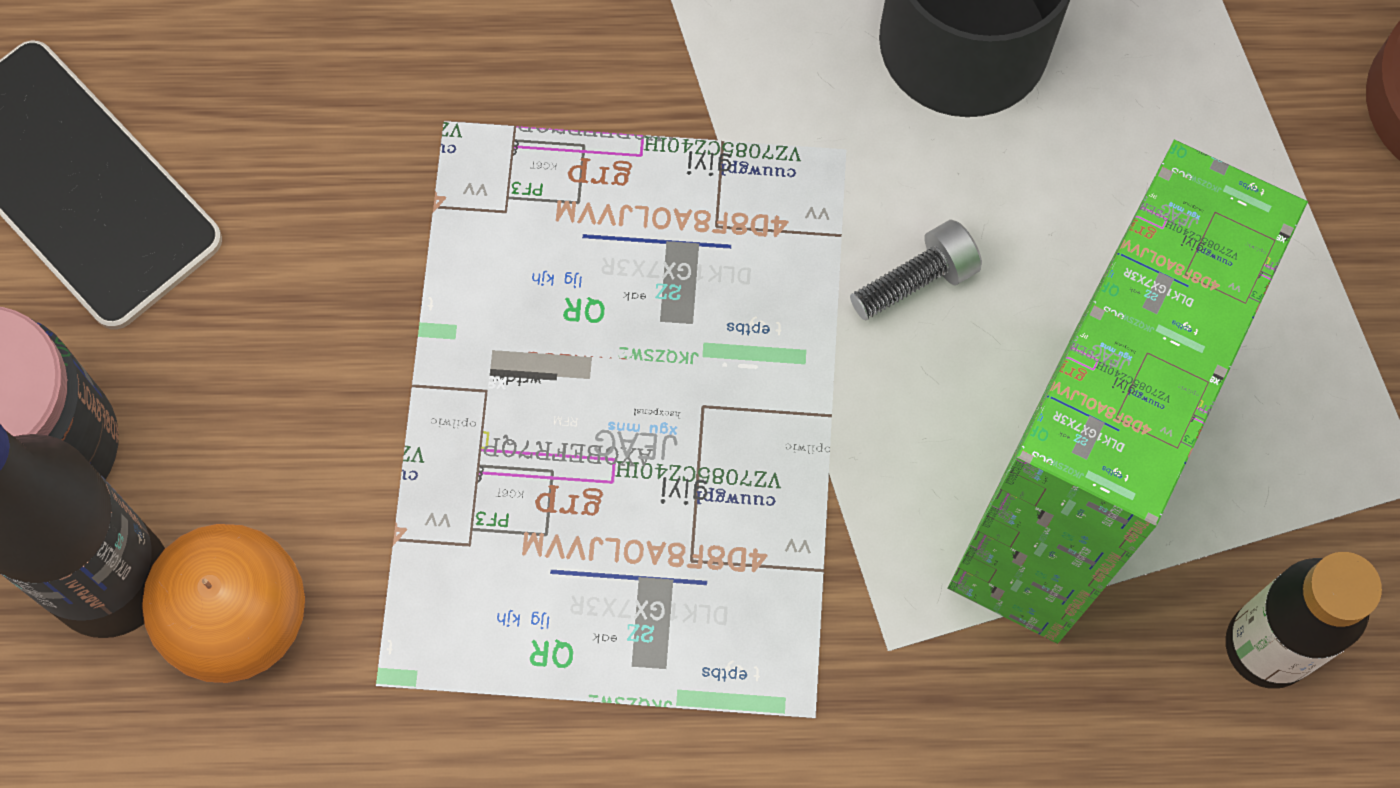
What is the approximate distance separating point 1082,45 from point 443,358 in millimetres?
375

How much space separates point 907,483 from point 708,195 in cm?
18.2

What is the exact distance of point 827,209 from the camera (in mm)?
1100

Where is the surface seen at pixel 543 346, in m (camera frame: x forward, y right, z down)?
(1.075, -0.079, -0.024)

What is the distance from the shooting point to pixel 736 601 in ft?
3.395

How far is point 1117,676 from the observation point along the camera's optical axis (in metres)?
1.027

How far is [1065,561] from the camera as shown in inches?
35.86

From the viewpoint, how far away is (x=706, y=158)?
1108mm

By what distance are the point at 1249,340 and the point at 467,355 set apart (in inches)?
15.53

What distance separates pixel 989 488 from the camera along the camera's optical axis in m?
1.054

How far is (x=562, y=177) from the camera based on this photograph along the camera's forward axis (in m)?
1.104

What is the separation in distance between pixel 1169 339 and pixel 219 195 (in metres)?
0.510

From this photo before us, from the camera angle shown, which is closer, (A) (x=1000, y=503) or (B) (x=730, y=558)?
(A) (x=1000, y=503)

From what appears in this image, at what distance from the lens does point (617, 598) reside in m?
1.035

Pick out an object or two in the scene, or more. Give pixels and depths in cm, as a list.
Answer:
- phone [91, 193]: 109.1 cm
- bolt [937, 261]: 107.0 cm

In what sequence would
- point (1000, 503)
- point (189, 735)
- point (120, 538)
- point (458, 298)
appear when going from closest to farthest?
point (1000, 503) → point (120, 538) → point (189, 735) → point (458, 298)

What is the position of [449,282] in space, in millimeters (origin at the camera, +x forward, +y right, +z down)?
(1085, -127, -57)

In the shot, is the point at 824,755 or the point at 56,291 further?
the point at 56,291
